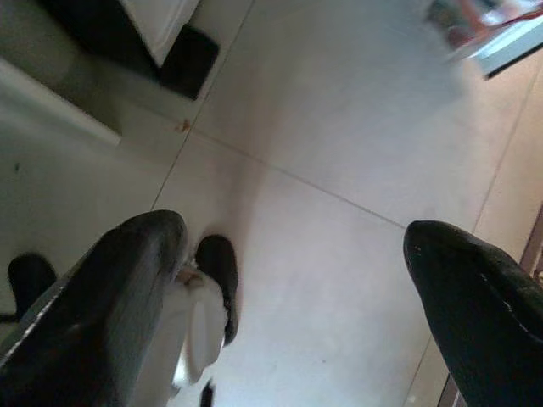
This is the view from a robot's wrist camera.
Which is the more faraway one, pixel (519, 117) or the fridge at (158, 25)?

pixel (519, 117)

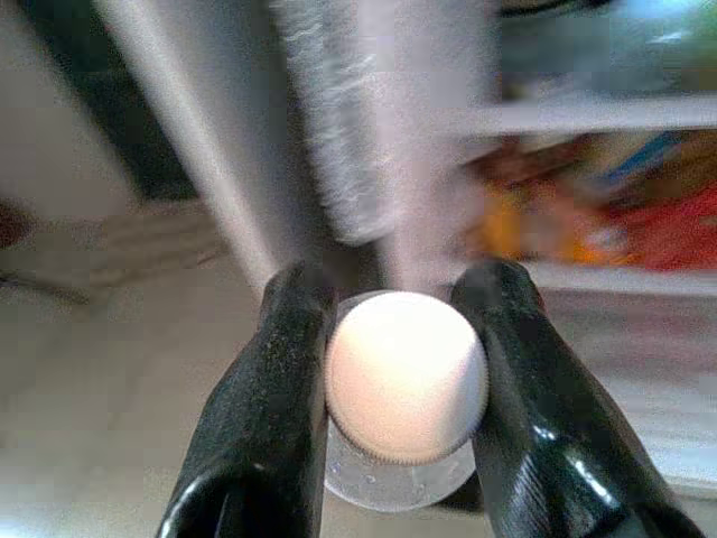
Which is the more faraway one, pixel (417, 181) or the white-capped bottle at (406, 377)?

pixel (417, 181)

